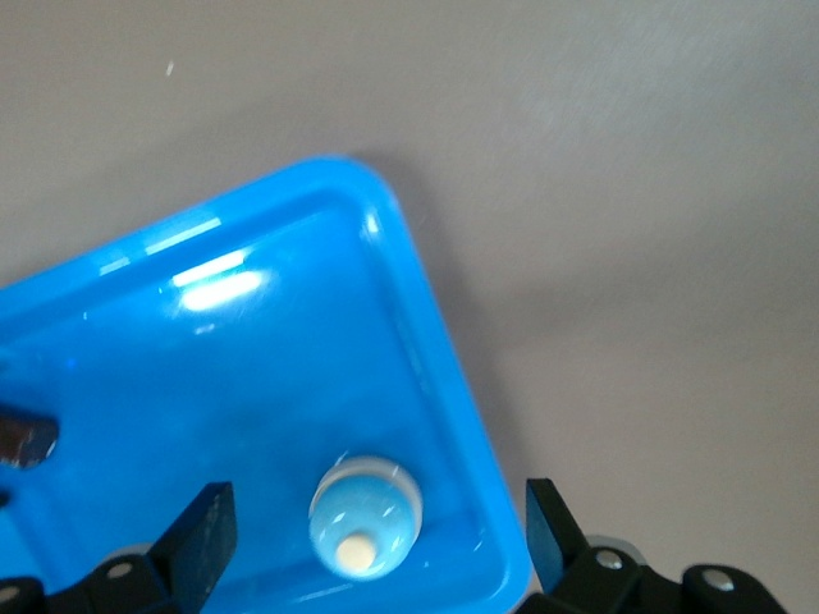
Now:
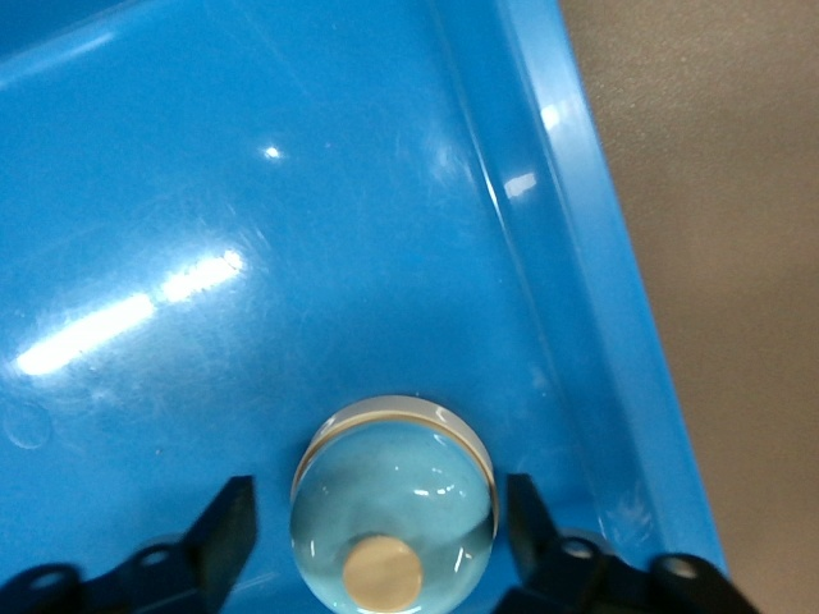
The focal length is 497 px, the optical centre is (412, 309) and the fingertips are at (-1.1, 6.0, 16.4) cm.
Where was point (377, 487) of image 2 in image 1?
[356, 509]
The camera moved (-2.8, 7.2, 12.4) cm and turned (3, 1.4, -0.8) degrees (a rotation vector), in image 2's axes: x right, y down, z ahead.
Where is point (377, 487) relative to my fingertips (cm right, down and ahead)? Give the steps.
Match in image 1: (356, 509)
Lens distortion: small
Without the rotation = (356, 509) rotated by (-3, -1.4, 0.8) degrees = (339, 540)
Parallax in y = 540 − 487 = 53 px
Pixels from centre = 540 − 309 = 231 px
Depth = (focal length × move down − pixels from centre × move ahead) ÷ parallax = (497 × 7.2 − 231 × 12.4) ÷ 53 = (3578.4 − 2864.4) ÷ 53 = 714 ÷ 53 = 13.5 cm
Right of the camera = (x − centre x) × depth ÷ focal length = (377 − 412) × 13.5 ÷ 497 = -1.0 cm
Down from the camera = (y − centre y) × depth ÷ focal length = (487 − 309) × 13.5 ÷ 497 = 4.8 cm
Offset = (right, down, depth) − fingertips = (-1.0, 4.8, 13.5) − (-1.1, 6.0, 16.4) = (0.1, -1.2, -2.9) cm
Would the fingertips close on that exact spot? maybe
